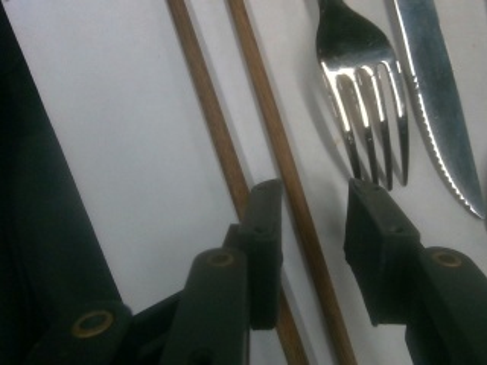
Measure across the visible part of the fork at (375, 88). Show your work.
Real span ≈ 2.3 cm
Edge pixels: (331, 101), (400, 81)
Span in pixels = √((400 - 331)² + (101 - 81)²) = 72 px
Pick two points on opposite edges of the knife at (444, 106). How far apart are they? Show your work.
Real span ≈ 1.6 cm
Edge pixels: (416, 114), (460, 103)
Span in pixels = √((460 - 416)² + (114 - 103)²) = 45 px
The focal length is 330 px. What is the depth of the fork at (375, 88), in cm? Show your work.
Depth = focal length × real span / span in pixels = 330 × 2.3 / 72 = 10.5 cm
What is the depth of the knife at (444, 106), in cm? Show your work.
Depth = focal length × real span / span in pixels = 330 × 1.6 / 45 = 11.7 cm
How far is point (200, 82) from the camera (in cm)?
11.8
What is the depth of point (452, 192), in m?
0.119
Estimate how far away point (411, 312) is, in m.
0.072
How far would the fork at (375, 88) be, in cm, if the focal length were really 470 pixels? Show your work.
Depth = focal length × real span / span in pixels = 470 × 2.3 / 72 = 15.0 cm
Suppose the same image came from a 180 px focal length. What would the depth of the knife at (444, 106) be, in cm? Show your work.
Depth = focal length × real span / span in pixels = 180 × 1.6 / 45 = 6.4 cm
